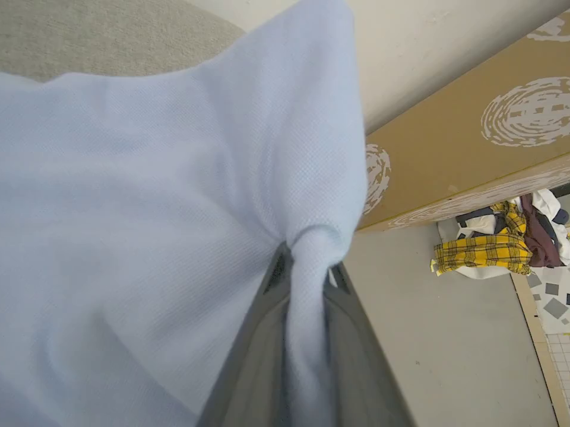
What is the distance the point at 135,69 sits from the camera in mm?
232

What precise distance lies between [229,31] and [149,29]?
10.0 centimetres

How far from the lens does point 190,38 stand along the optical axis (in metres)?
0.284

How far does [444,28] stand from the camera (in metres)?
0.539

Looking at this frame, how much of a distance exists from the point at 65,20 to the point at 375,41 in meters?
0.514

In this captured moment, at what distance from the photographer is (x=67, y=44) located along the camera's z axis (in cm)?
20.8

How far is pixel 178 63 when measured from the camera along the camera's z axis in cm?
26.1

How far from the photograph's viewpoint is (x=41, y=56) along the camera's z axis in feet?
0.636

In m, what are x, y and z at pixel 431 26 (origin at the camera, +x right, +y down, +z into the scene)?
(0.280, -0.359, 0.530)

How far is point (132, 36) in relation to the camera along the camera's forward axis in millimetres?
244

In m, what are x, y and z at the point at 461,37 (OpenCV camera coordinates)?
(0.356, -0.358, 0.556)

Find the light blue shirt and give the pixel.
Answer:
[107, 207]

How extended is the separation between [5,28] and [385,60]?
1.993 ft

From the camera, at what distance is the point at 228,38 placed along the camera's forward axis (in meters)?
0.324
